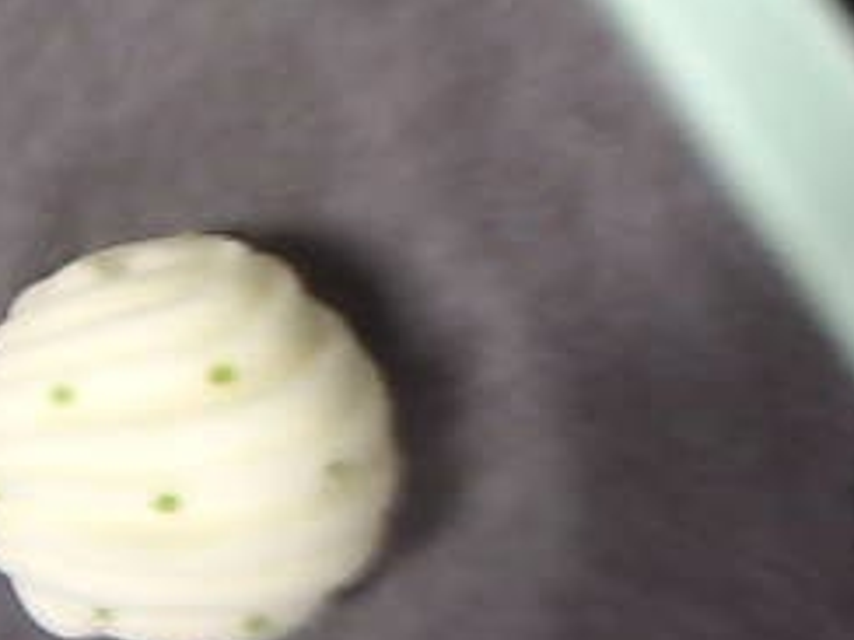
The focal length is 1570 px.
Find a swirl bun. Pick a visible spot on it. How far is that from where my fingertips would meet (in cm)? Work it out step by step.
Where the fingertips would meet: at (411, 474), depth ≈ 12.3 cm
Swirl bun: at (176, 442), depth ≈ 19.1 cm
Ahead = object depth − fingertip depth = 19.1 − 12.3 = 6.8 cm
Right of the fingertips ≈ -2.8 cm
Down from the fingertips ≈ 1.2 cm
Distance = √(ahead² + right² + down²) = √(6.8² + (-2.8)² + 1.2²) = 7.5 cm
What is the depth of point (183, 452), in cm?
19.0
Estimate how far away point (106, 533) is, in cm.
19.1
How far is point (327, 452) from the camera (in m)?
0.194
